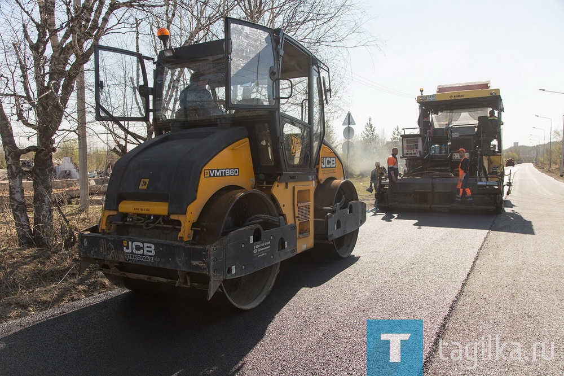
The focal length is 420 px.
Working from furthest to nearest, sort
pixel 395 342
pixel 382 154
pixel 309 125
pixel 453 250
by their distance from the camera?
pixel 382 154
pixel 453 250
pixel 309 125
pixel 395 342

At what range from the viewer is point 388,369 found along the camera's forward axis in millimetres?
2902

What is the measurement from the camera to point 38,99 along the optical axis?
4.89m

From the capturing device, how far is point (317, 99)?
531 cm

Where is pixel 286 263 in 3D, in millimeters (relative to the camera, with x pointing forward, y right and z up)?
(5801, 67, -1049)

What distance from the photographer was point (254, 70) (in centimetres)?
402

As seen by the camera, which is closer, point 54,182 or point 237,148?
point 237,148

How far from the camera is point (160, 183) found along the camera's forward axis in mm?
3570

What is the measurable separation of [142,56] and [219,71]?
93cm

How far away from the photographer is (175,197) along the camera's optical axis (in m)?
3.46

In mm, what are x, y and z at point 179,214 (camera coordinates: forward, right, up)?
(3432, -844, -221)

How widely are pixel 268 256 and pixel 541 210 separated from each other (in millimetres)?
9911

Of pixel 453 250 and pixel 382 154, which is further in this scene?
pixel 382 154

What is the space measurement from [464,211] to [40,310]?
9.59 metres

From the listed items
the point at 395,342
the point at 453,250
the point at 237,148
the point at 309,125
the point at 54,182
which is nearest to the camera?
the point at 395,342

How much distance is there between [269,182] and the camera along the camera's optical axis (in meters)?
4.36

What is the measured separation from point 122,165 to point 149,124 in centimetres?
301

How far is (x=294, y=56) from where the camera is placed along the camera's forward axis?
4816 mm

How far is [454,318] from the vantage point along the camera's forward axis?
3689 millimetres

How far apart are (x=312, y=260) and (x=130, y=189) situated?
306cm

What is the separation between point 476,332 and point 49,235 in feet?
16.9

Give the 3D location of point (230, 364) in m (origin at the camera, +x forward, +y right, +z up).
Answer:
(2.97, -0.37, -1.26)

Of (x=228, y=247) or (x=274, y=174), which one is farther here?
(x=274, y=174)
